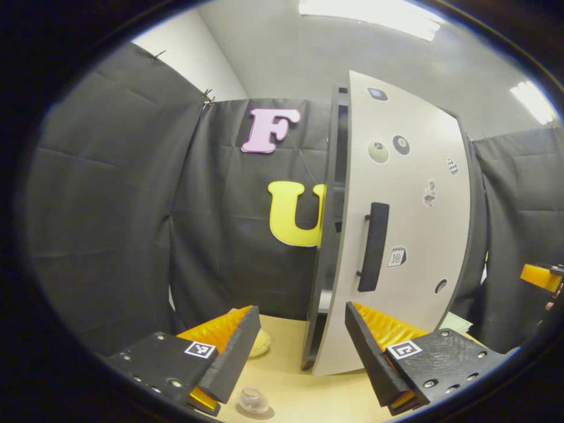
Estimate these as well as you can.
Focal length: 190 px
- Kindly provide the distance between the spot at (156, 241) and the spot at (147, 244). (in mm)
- 59 mm
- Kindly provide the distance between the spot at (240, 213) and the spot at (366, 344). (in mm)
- 849 mm
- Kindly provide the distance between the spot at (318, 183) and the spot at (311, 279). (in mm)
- 511 mm
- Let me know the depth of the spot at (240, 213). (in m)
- 0.880 m
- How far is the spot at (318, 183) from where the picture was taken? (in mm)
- 875 mm
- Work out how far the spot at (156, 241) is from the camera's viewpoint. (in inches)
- 30.3 in
